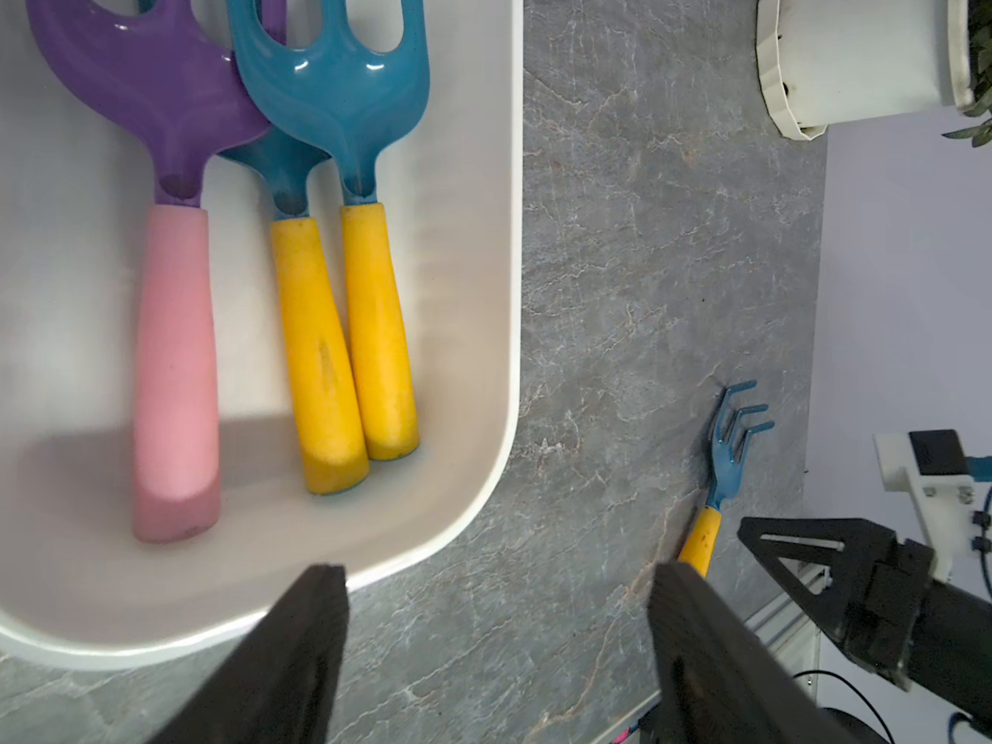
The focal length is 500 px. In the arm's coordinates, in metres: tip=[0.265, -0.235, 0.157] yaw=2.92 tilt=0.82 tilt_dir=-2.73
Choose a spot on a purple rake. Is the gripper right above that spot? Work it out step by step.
Purple rake: pixel (136, 48)
Going straight down, the gripper lands at: (264, 436)
Gap right in the image ≈ -0.043 m
Gap up in the image ≈ 0.123 m
Image right, in the arm's axes = (cos(yaw), sin(yaw)) = (cos(2.92), sin(2.92)) = (-0.976, 0.220)
Image up, in the arm's axes = (-sin(yaw), cos(yaw)) = (-0.220, -0.976)
Move = gap right * image right + gap up * image up = -0.043 * (-0.976, 0.220) + 0.123 * (-0.220, -0.976) = (0.015, -0.130) m
Goal = tip + move = (0.265, -0.235) + (0.015, -0.130) = (0.280, -0.365) m
Length of the move = sqrt(0.015^2 + (-0.130)^2) = 0.131 m
Lined up (within 0.02 m)? 0.131 >= 0.02, so no
